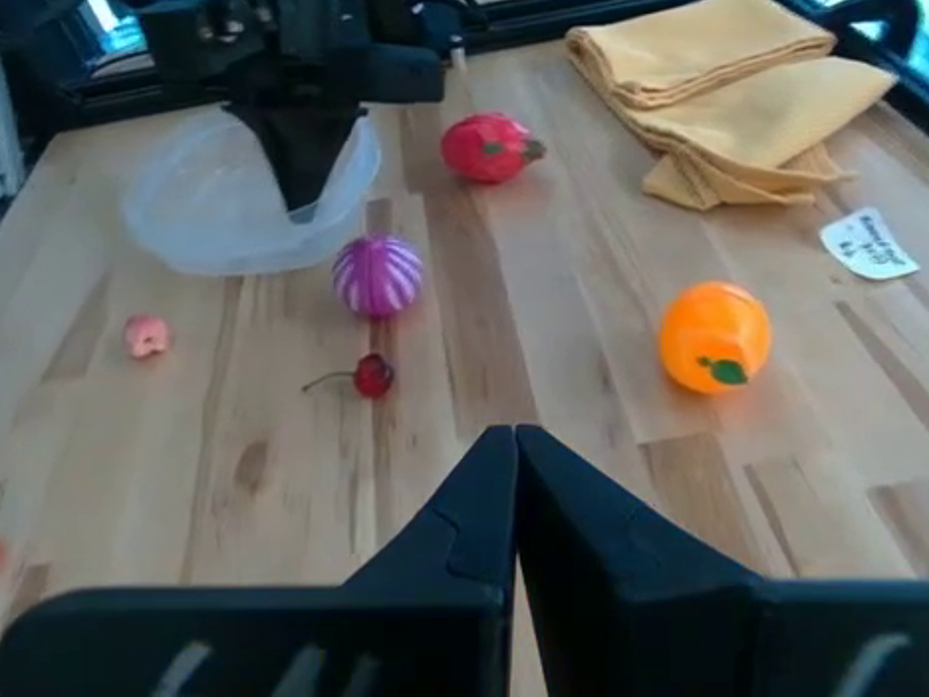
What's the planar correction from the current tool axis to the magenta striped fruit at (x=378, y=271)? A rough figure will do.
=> 6 cm left, 4 cm down
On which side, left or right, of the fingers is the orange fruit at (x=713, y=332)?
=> right
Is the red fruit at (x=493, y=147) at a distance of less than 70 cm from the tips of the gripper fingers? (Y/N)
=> Y
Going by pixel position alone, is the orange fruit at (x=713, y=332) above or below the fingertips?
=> above
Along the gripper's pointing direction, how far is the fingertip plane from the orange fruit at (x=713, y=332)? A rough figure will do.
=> 20 cm
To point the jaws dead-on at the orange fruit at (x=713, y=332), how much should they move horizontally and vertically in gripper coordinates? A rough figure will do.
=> 11 cm right, 5 cm down
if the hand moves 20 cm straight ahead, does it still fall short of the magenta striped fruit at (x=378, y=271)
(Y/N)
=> Y
